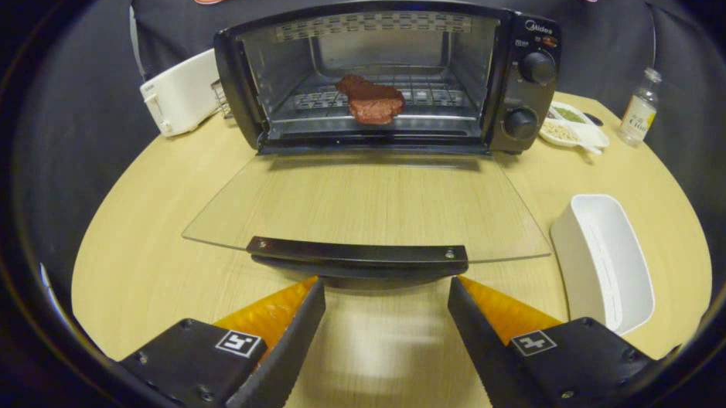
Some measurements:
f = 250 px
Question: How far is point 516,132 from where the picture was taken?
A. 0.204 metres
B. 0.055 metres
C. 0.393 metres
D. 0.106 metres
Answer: A.

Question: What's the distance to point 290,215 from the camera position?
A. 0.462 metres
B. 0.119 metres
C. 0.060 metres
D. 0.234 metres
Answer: D.

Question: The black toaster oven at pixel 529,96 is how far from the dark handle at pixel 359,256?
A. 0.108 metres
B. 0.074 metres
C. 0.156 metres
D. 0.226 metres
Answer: D.

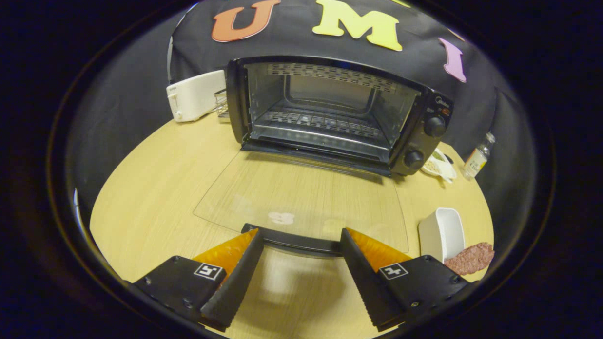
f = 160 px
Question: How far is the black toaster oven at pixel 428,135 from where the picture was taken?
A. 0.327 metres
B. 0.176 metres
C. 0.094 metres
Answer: B.

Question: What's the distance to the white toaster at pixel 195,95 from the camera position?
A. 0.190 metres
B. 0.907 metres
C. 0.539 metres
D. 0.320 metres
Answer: D.

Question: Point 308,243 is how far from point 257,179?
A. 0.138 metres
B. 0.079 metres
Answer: A.

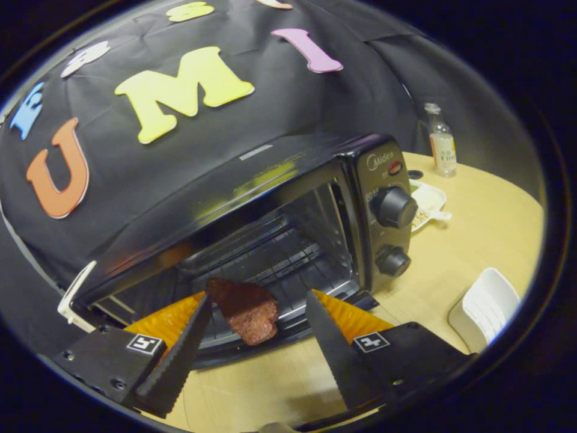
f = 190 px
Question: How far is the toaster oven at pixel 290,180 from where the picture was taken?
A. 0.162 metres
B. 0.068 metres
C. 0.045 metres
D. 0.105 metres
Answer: D.

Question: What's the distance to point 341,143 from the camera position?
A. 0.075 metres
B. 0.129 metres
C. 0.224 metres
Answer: B.

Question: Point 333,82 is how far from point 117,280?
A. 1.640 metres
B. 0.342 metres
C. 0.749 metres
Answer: C.

